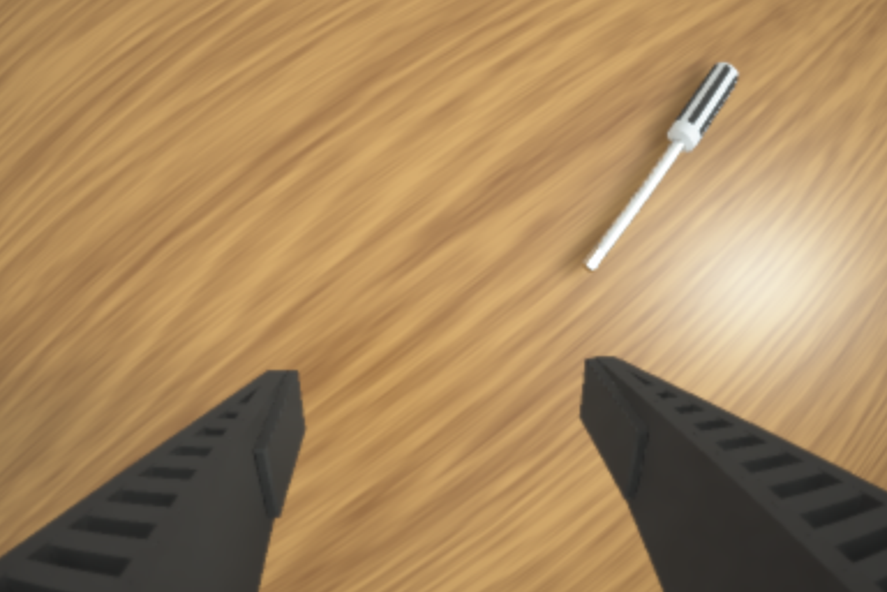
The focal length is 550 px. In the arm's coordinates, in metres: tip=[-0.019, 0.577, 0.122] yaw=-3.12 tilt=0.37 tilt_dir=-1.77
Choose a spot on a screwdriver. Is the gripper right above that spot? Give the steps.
Screwdriver: at (677, 142)
Where the gripper would land: (403, 359)
Gap right in the image ≈ 0.132 m
Gap up in the image ≈ 0.092 m
Image right, in the arm's axes = (cos(yaw), sin(yaw)) = (cos(-3.12), sin(-3.12)) = (-1.000, -0.022)
Image up, in the arm's axes = (-sin(yaw), cos(yaw)) = (0.022, -1.000)
Move = gap right × image right + gap up × image up = 0.132 × (-1.000, -0.022) + 0.092 × (0.022, -1.000) = (-0.130, -0.095) m
New position = tip + move = (-0.019, 0.577) + (-0.130, -0.095) = (-0.149, 0.482) m
Distance to move = √((-0.130)² + (-0.095)²) = 0.161 m
Lined up (within 0.02 m)? 0.161 ≥ 0.02, so no
